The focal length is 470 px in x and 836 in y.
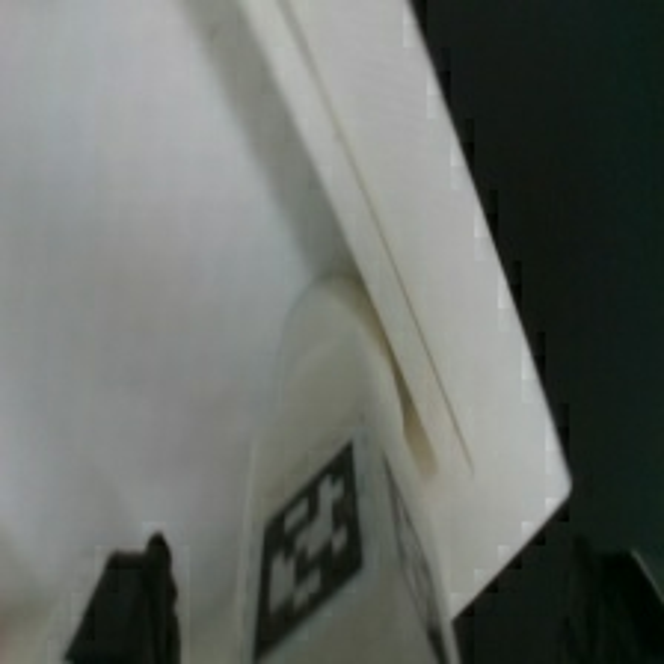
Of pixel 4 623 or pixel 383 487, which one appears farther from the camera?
pixel 4 623

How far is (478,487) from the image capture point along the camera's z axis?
12.5 centimetres

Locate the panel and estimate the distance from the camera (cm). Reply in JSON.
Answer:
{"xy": [149, 268], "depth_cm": 13.4}

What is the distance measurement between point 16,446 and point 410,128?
12.9 cm

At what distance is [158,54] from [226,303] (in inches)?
1.63

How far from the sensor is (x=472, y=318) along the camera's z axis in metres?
0.12

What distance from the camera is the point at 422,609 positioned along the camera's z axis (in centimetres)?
7.5

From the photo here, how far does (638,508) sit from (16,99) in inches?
8.10

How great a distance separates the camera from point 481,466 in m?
0.12

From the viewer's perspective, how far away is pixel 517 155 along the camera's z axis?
13.5cm

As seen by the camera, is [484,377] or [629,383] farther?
[629,383]

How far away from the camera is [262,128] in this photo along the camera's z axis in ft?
0.42

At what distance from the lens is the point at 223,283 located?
136 millimetres

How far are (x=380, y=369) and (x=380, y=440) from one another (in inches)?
1.14

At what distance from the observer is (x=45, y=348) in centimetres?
13.7

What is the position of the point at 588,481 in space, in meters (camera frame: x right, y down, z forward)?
(0.086, 0.030, 0.161)

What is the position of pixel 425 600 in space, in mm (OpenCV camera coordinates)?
(15, 26, 79)
